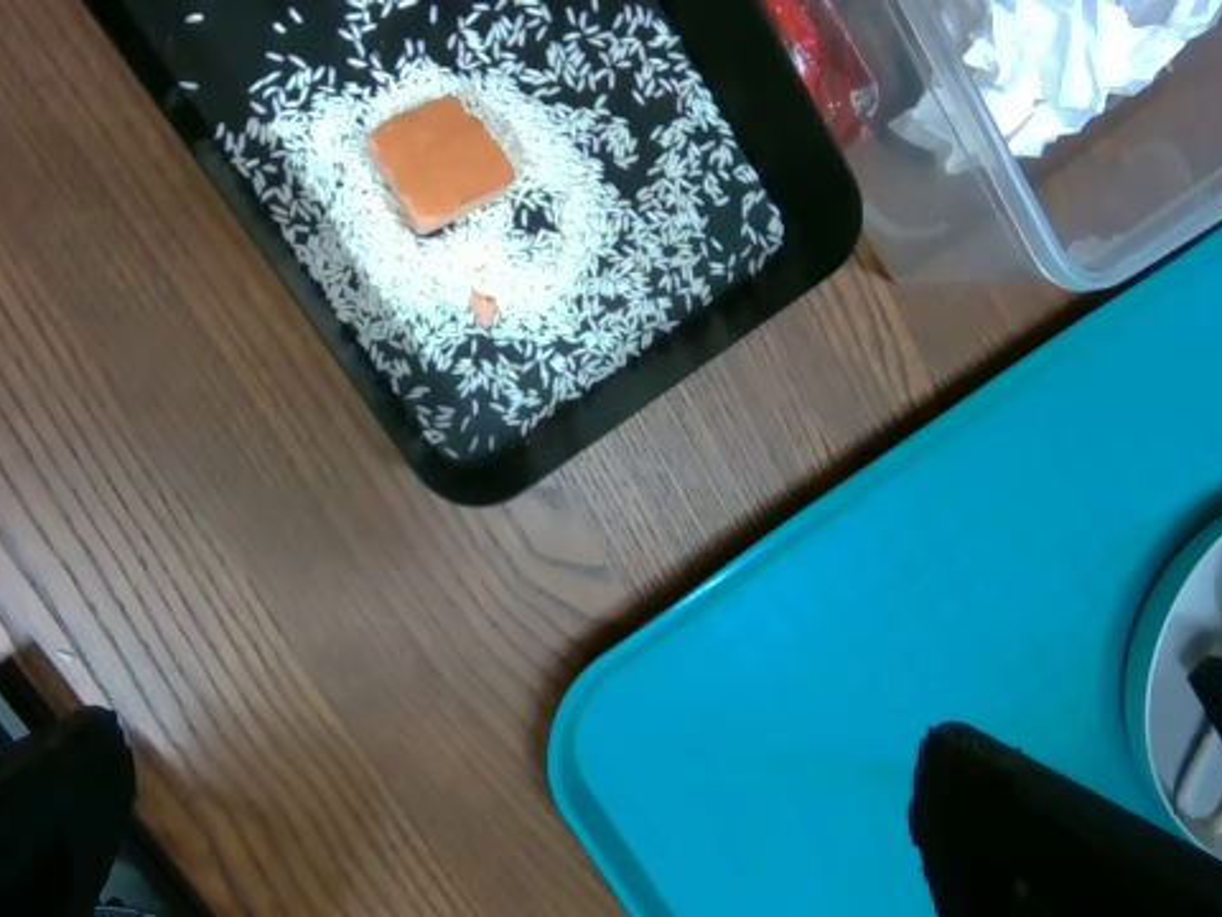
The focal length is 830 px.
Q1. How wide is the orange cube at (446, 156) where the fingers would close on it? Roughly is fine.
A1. 0.04 m

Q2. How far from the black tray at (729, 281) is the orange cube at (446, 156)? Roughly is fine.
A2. 0.12 m

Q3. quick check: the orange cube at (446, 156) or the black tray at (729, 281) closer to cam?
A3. The orange cube

